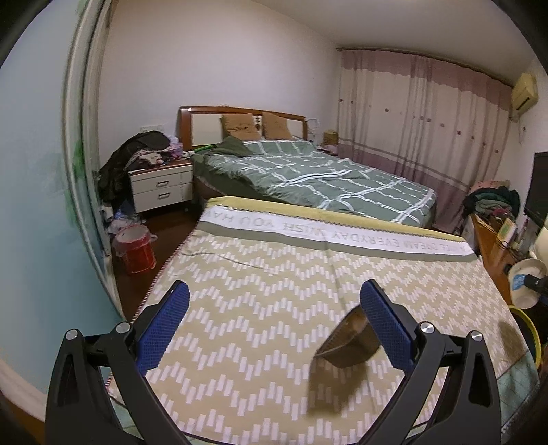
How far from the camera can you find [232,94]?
208.8 cm

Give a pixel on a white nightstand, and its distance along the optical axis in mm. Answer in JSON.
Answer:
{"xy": [161, 187], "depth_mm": 1653}

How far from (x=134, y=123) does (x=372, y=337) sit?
228.0 cm

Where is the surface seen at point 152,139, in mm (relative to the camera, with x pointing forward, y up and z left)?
(1534, 764, 1054)

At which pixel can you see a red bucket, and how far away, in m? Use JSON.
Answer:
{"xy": [135, 250], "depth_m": 1.079}

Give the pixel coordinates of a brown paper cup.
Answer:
(349, 339)

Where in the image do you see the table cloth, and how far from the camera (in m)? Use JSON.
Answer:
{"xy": [274, 260], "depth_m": 0.294}

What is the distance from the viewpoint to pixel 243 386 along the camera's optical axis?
13.6 centimetres

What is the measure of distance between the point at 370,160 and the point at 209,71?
2612mm

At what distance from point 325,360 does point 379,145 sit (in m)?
3.361

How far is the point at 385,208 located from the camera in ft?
3.414

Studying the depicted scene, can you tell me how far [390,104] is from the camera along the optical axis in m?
2.423

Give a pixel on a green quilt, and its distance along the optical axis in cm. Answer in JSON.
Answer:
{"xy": [308, 175], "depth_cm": 136.9}

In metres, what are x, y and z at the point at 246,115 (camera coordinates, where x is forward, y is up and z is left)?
(2.206, 1.286, 0.295)

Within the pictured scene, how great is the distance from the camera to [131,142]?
4.620ft

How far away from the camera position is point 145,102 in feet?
4.996

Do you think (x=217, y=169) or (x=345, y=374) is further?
(x=217, y=169)

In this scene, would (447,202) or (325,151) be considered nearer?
(447,202)

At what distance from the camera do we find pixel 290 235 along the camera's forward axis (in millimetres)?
350

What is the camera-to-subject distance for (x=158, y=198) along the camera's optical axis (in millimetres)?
1675

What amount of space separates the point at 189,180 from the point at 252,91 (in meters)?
1.423

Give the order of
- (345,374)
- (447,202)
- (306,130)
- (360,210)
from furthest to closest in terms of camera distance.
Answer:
(306,130) → (447,202) → (360,210) → (345,374)

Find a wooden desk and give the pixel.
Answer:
(493, 240)
